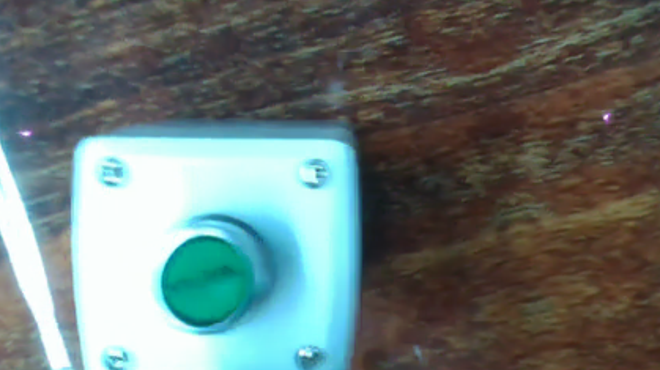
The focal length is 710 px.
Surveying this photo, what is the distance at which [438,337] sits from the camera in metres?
0.27

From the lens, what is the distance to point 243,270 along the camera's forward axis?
0.583 feet

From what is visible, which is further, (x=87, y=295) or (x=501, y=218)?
(x=501, y=218)

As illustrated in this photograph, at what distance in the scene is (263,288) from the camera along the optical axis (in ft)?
0.60

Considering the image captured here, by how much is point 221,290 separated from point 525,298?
0.436 ft

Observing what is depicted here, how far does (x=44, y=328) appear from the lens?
0.27 meters

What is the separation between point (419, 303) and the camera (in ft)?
0.87

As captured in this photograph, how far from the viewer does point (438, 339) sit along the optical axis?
26.8 cm

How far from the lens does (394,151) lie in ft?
0.84

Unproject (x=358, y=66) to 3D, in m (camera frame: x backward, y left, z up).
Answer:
(-0.253, -0.010, 0.042)

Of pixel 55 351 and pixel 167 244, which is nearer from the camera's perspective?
pixel 167 244

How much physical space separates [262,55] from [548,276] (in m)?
0.13

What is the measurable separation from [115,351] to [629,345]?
186 millimetres

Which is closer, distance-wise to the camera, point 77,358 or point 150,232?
point 150,232

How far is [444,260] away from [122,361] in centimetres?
12.2

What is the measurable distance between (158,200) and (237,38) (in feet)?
0.28

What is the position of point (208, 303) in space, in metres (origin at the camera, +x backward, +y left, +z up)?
(-0.180, 0.030, -0.030)

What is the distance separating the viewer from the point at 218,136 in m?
0.20

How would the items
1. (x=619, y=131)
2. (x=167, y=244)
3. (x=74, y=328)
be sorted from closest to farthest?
(x=167, y=244) → (x=619, y=131) → (x=74, y=328)

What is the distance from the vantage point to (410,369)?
10.64 inches

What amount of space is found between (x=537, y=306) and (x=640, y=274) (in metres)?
0.04

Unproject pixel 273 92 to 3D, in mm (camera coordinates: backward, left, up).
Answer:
(-256, 20, 33)

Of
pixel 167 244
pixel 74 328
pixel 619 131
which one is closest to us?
pixel 167 244
